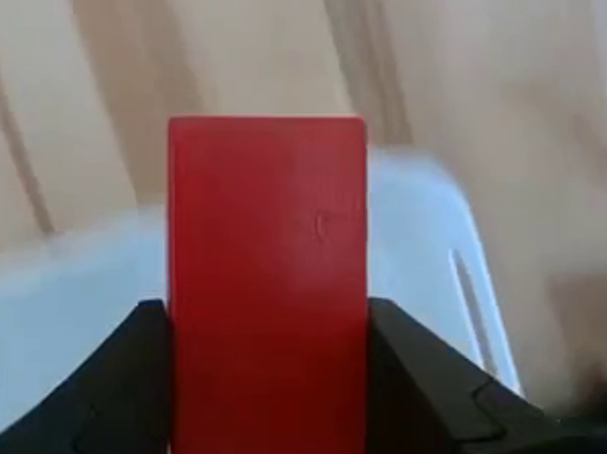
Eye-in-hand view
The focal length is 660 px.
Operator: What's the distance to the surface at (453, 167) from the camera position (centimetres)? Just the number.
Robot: 26.4
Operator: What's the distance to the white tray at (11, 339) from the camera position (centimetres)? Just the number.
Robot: 20.3
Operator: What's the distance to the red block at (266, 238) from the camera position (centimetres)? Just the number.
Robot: 9.8
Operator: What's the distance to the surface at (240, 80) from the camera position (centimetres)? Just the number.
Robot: 24.8
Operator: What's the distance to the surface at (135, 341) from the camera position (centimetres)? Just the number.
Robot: 8.5
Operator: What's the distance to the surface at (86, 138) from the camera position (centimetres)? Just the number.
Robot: 25.0
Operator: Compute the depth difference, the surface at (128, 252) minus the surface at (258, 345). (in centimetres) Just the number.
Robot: 9.3
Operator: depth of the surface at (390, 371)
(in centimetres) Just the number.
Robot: 8.2
